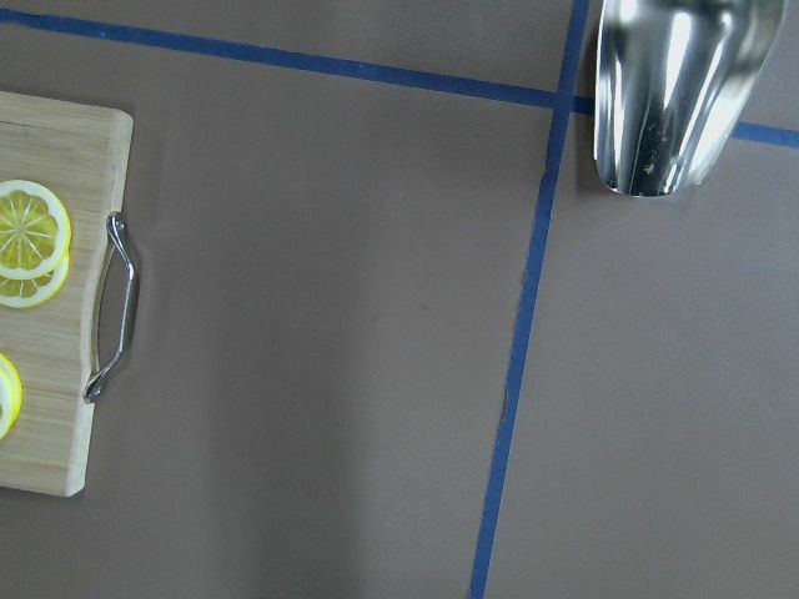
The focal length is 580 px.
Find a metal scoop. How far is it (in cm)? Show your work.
Location: (667, 136)
Opposite edges: (596, 97), (747, 97)
Apparent size = 747 - 596 = 151 px
Actual size ~ 8.5 cm
Depth = focal length * actual size / apparent size = 580 * 8.5 / 151 = 32.6 cm
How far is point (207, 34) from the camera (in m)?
0.357
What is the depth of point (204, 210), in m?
0.362
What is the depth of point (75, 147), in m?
0.345
